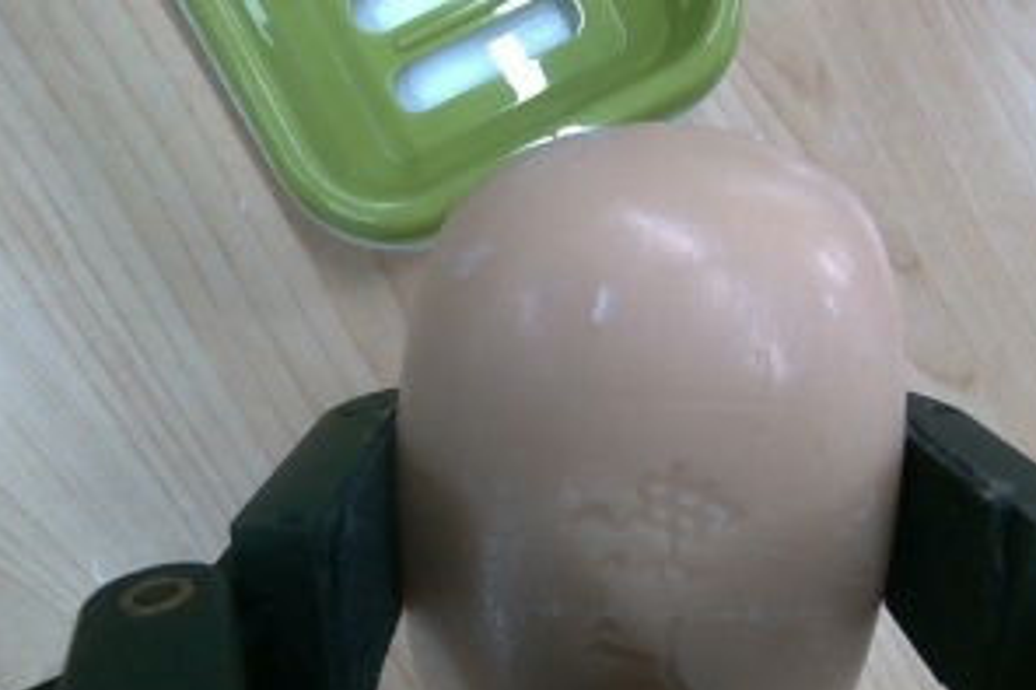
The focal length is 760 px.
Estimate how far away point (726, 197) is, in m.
0.074
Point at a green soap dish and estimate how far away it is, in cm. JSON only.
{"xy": [397, 92], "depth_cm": 16.4}
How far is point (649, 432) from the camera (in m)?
0.073
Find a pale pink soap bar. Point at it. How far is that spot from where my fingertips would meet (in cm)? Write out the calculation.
Where the fingertips would meet: at (653, 464), depth: about 11.2 cm
Pale pink soap bar: at (652, 383), depth: about 7.2 cm
Ahead = object depth - fingertip depth = 7.2 - 11.2 = -4.0 cm
Right of the fingertips: about -0.3 cm
Down from the fingertips: about -1.0 cm
Total distance = sqrt(ahead^2 + right^2 + down^2) = sqrt((-4.0)^2 + (-0.3)^2 + (-1.0)^2) = 4.1 cm
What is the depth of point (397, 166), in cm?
16.2
